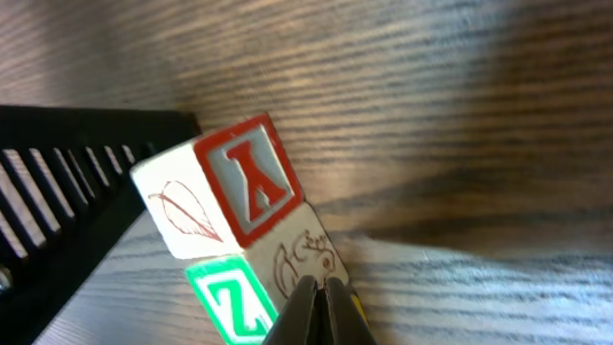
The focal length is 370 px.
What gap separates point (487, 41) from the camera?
7.3 centimetres

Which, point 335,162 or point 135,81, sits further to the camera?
point 135,81

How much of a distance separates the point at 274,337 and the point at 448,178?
0.177 ft

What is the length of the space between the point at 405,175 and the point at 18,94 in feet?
0.66

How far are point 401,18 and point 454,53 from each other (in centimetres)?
1.4

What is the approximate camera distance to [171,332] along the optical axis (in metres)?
0.21

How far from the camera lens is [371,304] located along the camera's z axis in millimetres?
119

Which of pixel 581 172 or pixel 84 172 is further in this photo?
pixel 84 172

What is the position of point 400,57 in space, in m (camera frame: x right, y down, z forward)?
(0.022, -0.026, 0.083)

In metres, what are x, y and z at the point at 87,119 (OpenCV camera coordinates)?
(-0.061, -0.015, 0.105)

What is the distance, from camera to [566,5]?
0.06 metres

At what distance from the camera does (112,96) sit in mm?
149

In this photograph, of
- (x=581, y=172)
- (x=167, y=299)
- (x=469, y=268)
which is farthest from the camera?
(x=167, y=299)

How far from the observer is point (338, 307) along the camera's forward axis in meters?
0.07

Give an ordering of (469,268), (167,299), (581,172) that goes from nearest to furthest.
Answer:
(581,172) < (469,268) < (167,299)

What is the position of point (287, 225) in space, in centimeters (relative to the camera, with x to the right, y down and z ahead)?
(-0.5, 1.5, 10.6)

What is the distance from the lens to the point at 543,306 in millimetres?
89

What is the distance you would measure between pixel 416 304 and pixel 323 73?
0.07 m

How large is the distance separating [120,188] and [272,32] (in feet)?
0.21

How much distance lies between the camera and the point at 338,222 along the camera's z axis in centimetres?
11.3

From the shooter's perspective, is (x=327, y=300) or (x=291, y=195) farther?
(x=291, y=195)

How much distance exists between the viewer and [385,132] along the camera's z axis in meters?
0.09

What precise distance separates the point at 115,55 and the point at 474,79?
125 millimetres
